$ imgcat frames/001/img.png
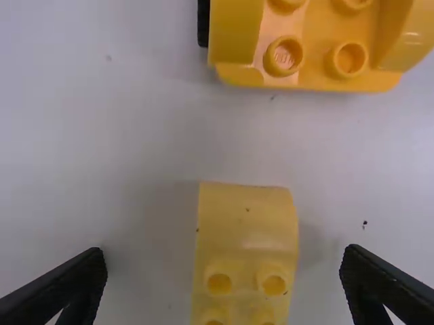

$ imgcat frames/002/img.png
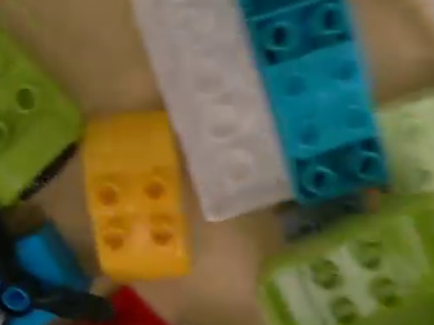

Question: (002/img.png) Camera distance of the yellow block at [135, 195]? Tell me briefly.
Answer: 6.8 inches or so.

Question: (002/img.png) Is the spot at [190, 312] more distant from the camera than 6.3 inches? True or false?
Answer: true

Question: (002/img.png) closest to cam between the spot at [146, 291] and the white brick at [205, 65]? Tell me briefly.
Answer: The white brick at [205, 65].

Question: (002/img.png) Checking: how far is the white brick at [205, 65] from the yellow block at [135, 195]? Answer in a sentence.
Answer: That's roughly 2.0 inches.

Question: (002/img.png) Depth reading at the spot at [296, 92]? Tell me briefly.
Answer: Estimated at 6.8 inches.

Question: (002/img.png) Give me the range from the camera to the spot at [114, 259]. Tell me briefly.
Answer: Roughly 7.0 inches.

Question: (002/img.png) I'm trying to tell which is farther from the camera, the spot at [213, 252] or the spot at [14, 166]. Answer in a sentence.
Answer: The spot at [213, 252] is the more distant one.

